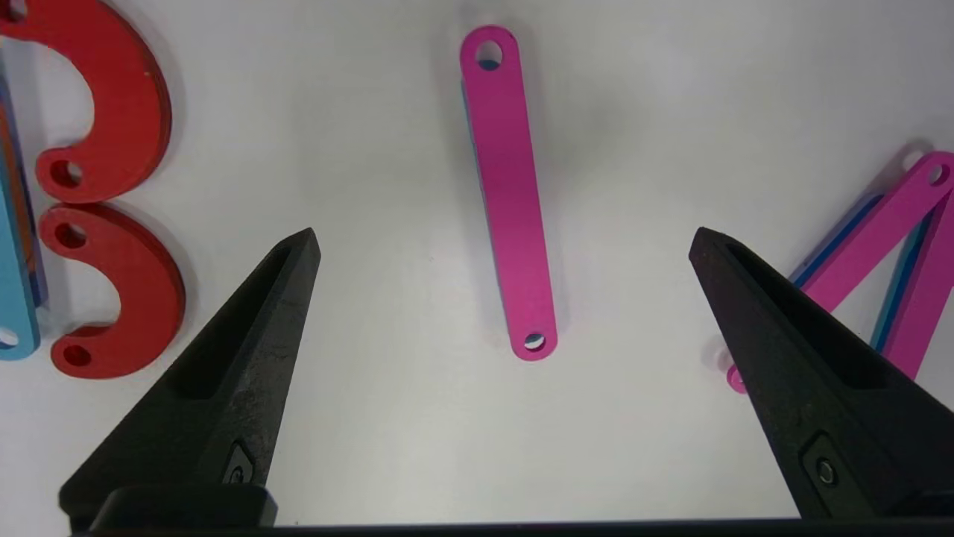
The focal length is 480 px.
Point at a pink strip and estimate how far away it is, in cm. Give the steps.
Pixel: (495, 98)
Opposite edges: (484, 196), (537, 189)
Size in pixels = √((537 − 484)² + (196 − 189)²) = 53 px
Physical size ≈ 2.0 cm
Distance from the camera = focal length × physical size / size in pixels = 480 × 2.0 / 53 = 18.1 cm
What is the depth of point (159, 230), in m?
0.18
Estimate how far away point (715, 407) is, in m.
0.24
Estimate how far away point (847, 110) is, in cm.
19.4
